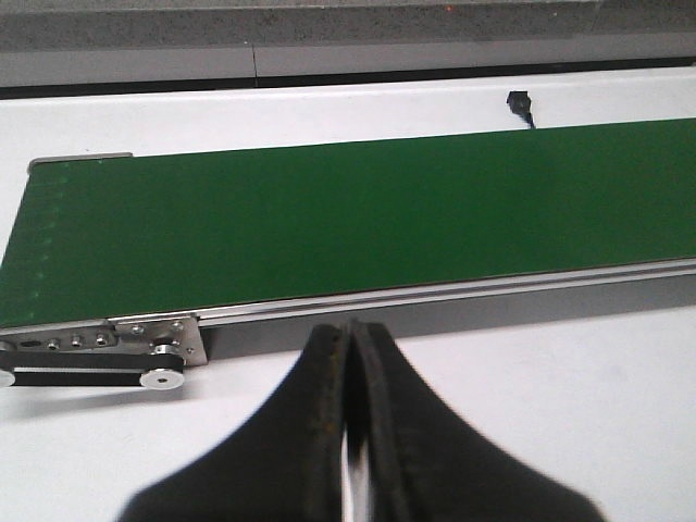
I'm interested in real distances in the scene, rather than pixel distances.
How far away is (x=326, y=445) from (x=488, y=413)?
0.34 metres

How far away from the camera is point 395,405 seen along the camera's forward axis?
0.272 ft

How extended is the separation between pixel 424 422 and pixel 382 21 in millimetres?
537

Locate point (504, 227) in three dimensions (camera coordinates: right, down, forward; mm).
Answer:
(115, -7, 395)

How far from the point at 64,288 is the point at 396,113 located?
1.223 ft

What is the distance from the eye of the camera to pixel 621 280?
38.8 cm

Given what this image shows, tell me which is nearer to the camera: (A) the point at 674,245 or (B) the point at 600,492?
(B) the point at 600,492

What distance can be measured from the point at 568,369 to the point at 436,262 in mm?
133

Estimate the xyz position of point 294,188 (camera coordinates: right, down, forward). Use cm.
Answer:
(-4.2, -3.7, 41.2)

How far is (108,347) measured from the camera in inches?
13.52

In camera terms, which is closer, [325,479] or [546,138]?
[325,479]

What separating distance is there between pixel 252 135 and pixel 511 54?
315mm

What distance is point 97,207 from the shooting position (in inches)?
15.43

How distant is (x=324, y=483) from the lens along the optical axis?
63 millimetres

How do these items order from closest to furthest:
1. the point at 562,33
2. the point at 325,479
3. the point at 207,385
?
the point at 325,479 → the point at 207,385 → the point at 562,33

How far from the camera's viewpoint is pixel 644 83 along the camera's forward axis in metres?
0.64

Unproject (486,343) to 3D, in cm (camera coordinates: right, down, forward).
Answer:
(10.6, 8.2, 41.2)

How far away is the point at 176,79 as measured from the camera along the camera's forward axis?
23.24 inches

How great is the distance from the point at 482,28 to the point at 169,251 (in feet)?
1.34

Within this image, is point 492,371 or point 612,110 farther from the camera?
point 612,110

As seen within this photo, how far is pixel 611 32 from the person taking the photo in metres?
0.60

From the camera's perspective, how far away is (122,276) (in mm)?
355

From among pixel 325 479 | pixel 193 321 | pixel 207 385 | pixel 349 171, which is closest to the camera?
pixel 325 479
